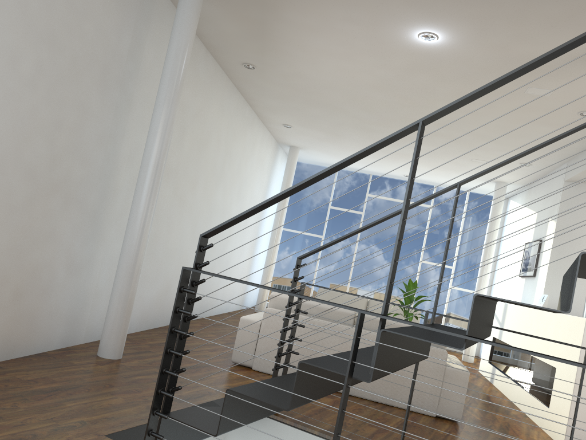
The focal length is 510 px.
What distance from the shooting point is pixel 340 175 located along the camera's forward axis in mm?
8145

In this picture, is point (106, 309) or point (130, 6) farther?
point (106, 309)

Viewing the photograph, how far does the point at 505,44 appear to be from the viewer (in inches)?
125

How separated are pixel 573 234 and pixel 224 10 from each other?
4010 mm

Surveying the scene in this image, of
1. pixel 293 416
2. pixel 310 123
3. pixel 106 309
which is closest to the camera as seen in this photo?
pixel 293 416

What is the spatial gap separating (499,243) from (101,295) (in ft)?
19.9

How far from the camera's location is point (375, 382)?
11.2 feet

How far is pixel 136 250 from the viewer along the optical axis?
3.11 m

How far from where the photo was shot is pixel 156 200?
10.5 ft

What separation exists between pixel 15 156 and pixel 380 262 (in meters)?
6.18

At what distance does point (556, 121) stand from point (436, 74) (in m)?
1.22

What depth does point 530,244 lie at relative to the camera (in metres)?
5.94

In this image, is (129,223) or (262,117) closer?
(129,223)

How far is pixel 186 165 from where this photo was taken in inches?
171

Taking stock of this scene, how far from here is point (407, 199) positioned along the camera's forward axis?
5.21 ft

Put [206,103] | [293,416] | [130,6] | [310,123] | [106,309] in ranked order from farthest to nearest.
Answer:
[310,123] > [206,103] > [106,309] > [130,6] > [293,416]

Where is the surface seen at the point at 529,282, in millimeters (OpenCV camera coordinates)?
(2676, 553, 5751)

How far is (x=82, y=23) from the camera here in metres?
2.69

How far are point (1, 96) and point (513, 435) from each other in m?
3.50

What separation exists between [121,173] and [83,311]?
92cm

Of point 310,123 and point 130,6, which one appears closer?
point 130,6

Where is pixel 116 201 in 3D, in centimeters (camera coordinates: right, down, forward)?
(-117, -21, 336)

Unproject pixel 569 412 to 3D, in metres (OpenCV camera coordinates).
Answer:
(1.78, 1.15, 3.26)
